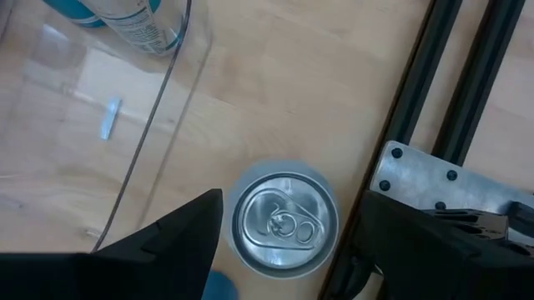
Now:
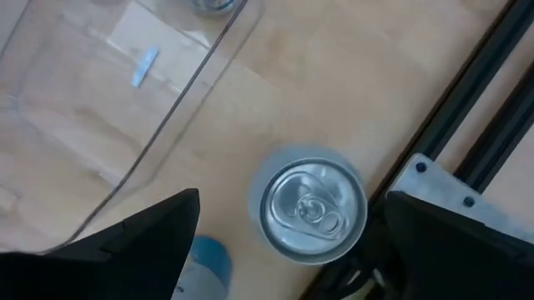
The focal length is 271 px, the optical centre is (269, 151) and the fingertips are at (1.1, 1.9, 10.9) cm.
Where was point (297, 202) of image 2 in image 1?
[267, 219]
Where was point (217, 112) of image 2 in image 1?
[189, 145]
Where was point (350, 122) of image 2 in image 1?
[320, 125]
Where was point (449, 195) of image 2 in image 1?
[430, 173]
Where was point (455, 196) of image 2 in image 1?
[436, 172]
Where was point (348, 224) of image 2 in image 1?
[323, 231]
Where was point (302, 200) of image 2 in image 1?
[272, 216]
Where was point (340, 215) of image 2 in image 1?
[312, 223]
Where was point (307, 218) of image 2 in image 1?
[281, 233]
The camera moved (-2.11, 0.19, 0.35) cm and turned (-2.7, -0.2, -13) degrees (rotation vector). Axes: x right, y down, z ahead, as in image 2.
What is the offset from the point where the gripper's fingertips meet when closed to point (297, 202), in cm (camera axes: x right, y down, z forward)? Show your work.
Match in image 1: (267, 219)
Lens distortion: small
Corrected for the turn = (267, 219) rotated by (2.7, 0.2, 13) degrees = (254, 204)
Shift in x = 254 − 297 = -43 px
Pixels from centre = 254 − 269 = -15 px
Depth = (focal length × move right − pixels from centre × move ahead) ÷ shift = (271 × (-2.11) − (-15) × 0.35) ÷ (-43) = (-571.81 − (-5.25)) ÷ (-43) = -566.56 ÷ (-43) = 13.2 cm
Right of the camera = (x − centre x) × depth ÷ focal length = (297 − 269) × 13.2 ÷ 271 = 1.4 cm
Down from the camera = (y − centre y) × depth ÷ focal length = (202 − 151) × 13.2 ÷ 271 = 2.5 cm
Offset = (right, down, depth) − fingertips = (1.4, 2.5, 13.2) − (1.1, 1.9, 10.9) = (0.3, 0.6, 2.3) cm
Between the fingers? no
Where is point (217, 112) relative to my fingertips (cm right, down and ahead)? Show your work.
Match in image 1: (189, 145)
Lens distortion: small
Corrected for the turn = (189, 145) rotated by (2.7, 0.2, 13) degrees = (195, 115)
Shift in x = 195 − 217 = -22 px
Pixels from centre = 195 − 269 = -74 px
Depth = (focal length × move right − pixels from centre × move ahead) ÷ shift = (271 × (-2.11) − (-74) × 0.35) ÷ (-22) = (-571.81 − (-25.9)) ÷ (-22) = -545.91 ÷ (-22) = 24.8 cm
Right of the camera = (x − centre x) × depth ÷ focal length = (217 − 269) × 24.8 ÷ 271 = -4.8 cm
Down from the camera = (y − centre y) × depth ÷ focal length = (112 − 151) × 24.8 ÷ 271 = -3.6 cm
Offset = (right, down, depth) − fingertips = (-4.8, -3.6, 24.8) − (1.1, 1.9, 10.9) = (-5.9, -5.5, 13.9) cm
Between the fingers? no
